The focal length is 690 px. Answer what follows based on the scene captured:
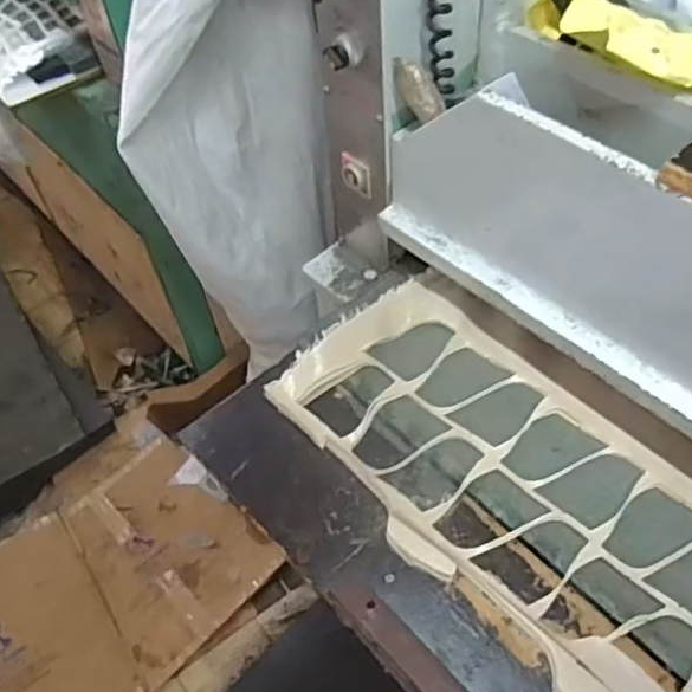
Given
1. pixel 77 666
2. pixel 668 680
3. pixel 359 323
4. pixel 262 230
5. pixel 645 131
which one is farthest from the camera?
pixel 77 666

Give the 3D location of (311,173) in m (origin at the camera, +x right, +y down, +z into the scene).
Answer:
(-0.069, -0.357, 1.401)

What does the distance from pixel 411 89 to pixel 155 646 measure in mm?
1478

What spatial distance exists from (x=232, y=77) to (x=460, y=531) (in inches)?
38.87

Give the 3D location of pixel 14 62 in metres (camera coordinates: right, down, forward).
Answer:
(-0.651, -0.562, 1.357)

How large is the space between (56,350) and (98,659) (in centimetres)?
99.6

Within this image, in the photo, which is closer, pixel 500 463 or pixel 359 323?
pixel 500 463

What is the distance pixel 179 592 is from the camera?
5.698ft

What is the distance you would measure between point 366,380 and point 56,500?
144.5 cm

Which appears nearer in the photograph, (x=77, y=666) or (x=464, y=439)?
(x=464, y=439)

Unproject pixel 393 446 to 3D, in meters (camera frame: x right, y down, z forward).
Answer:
(0.054, 0.112, 0.772)

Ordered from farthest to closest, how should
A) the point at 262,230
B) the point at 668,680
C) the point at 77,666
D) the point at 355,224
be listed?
the point at 77,666
the point at 262,230
the point at 355,224
the point at 668,680

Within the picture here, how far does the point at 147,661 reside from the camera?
1.66 meters

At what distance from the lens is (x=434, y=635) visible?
0.63 m

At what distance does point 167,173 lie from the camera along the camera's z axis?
1245 mm

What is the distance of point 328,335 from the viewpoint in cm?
83.2

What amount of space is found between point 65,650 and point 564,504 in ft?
4.75

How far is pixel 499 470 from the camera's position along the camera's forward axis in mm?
720

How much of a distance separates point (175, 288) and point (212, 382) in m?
0.35

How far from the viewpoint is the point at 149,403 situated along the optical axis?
2.03 metres

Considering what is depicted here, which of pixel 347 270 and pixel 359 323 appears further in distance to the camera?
pixel 347 270

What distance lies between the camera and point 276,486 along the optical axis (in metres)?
0.76

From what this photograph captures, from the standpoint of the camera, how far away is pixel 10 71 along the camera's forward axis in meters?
1.34
